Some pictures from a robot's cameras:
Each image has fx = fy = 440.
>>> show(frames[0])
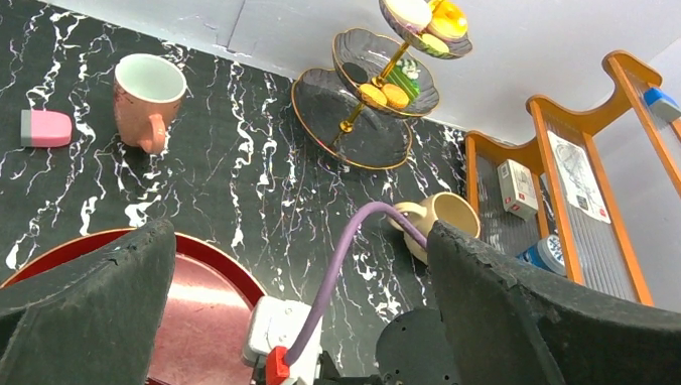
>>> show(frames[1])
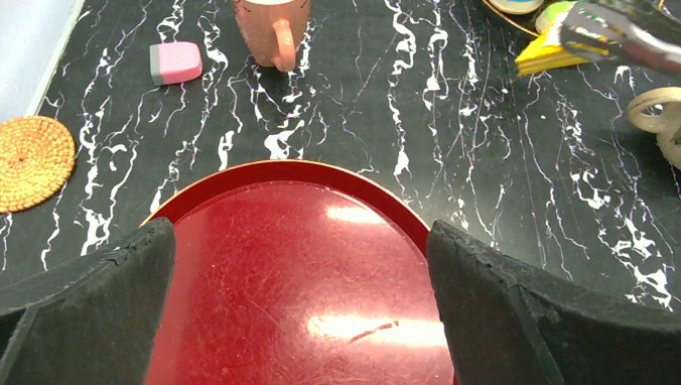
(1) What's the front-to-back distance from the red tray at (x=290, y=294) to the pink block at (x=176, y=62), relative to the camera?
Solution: 7.3 cm
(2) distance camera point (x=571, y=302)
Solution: 8.1 cm
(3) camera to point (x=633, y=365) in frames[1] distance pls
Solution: 5.9 cm
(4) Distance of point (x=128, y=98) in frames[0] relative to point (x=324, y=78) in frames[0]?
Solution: 39.7 cm
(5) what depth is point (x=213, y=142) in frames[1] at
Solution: 43.2 cm
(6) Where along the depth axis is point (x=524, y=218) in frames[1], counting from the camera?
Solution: 42.8 cm
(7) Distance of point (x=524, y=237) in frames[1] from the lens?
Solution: 41.9 cm
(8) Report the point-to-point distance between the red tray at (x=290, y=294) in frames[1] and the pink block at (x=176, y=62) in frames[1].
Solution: 27.0 cm
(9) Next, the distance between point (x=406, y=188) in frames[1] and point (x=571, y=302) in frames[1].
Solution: 35.0 cm
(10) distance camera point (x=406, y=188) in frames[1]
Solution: 42.9 cm
